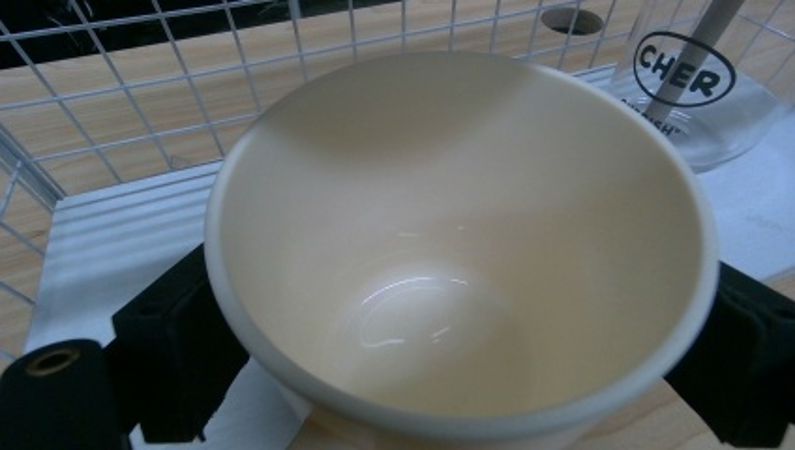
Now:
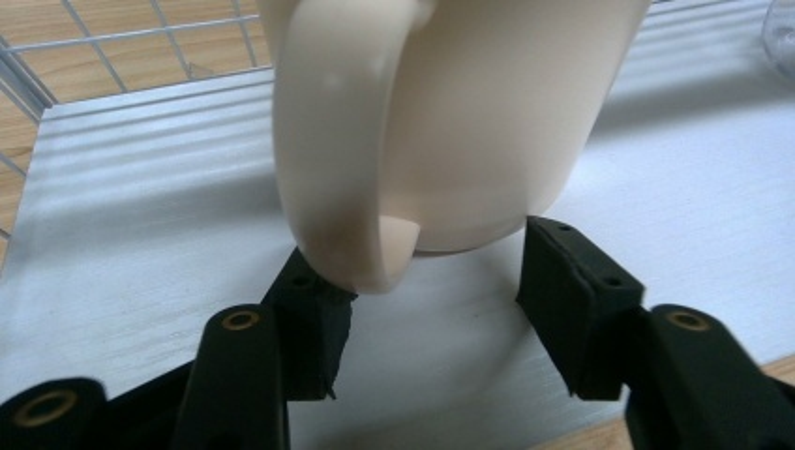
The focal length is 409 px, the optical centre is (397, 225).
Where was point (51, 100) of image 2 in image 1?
[62, 193]
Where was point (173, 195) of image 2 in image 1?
[160, 263]
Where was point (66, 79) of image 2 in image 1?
[71, 172]
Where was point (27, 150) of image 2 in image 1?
[40, 233]
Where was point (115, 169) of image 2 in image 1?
[114, 245]
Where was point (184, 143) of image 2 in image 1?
[168, 221]
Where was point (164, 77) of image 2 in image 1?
[150, 166]
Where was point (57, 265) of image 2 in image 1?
[72, 322]
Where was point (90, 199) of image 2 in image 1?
[96, 270]
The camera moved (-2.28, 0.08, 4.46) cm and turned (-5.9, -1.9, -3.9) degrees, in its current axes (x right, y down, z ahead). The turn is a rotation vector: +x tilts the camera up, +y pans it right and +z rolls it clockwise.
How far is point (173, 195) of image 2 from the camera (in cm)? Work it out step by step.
In image 1: (160, 263)
Lens distortion: small
With the camera's turn undone = (160, 263) rotated by (5.9, 1.9, 3.9) degrees = (178, 205)
Shift in y = 205 - 195 = 10 px
Pixels from centre = 205 - 225 = -20 px
Depth = (focal length * move down - pixels from centre * move ahead) / shift = (409 * 0.08 - (-20) * 4.46) / 10 = (32.72 - (-89.2)) / 10 = 121.92 / 10 = 12.2 cm
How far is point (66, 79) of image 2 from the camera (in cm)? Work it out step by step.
In image 1: (71, 172)
Lens distortion: small
With the camera's turn undone = (71, 172) rotated by (5.9, 1.9, 3.9) degrees = (92, 109)
Shift in y = 109 - 79 = 30 px
Pixels from centre = 109 - 225 = -116 px
Depth = (focal length * move down - pixels from centre * move ahead) / shift = (409 * 0.08 - (-116) * 4.46) / 30 = (32.72 - (-517.36)) / 30 = 550.08 / 30 = 18.3 cm
